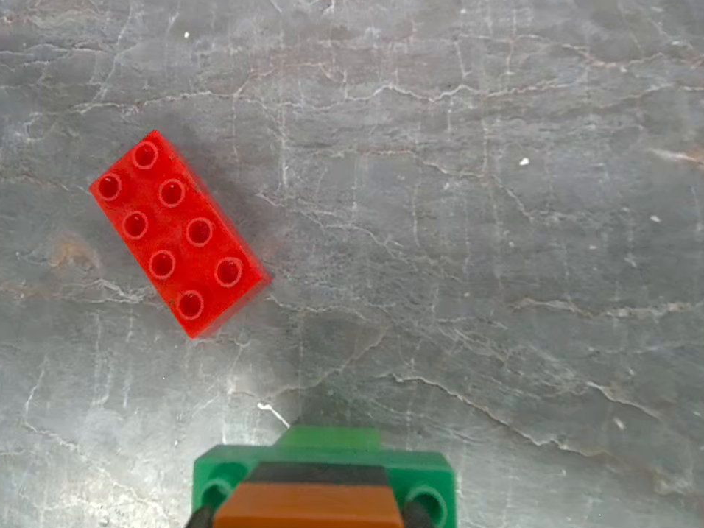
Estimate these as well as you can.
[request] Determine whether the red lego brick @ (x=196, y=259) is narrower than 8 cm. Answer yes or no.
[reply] Yes
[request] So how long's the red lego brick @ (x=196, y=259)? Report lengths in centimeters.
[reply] 6.5 cm
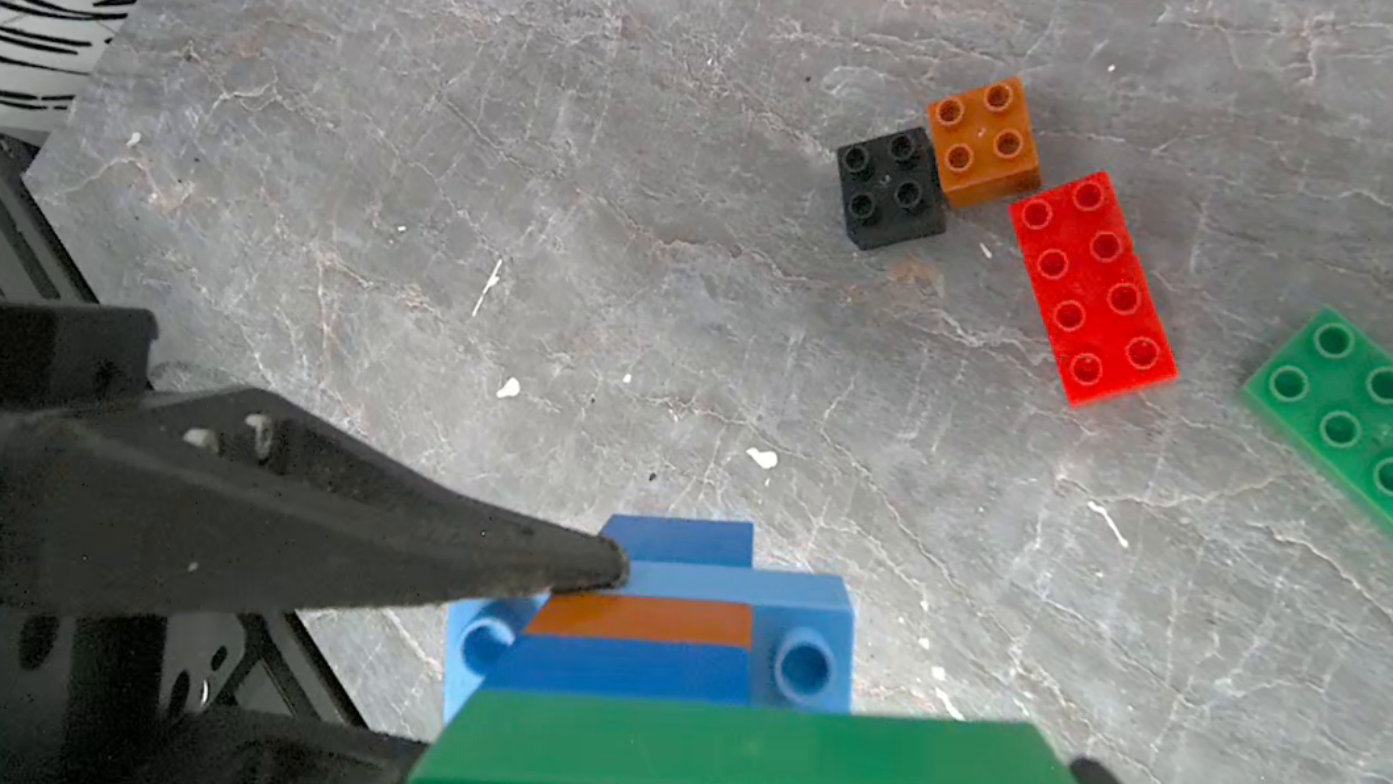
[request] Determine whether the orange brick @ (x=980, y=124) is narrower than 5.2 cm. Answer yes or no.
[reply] Yes
